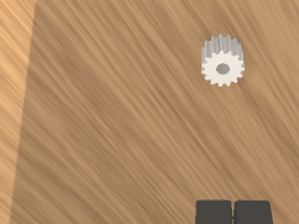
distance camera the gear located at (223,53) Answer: 234mm
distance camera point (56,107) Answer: 282mm
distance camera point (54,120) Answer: 288mm
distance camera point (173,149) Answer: 294mm
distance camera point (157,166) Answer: 304mm
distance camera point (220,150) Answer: 292mm
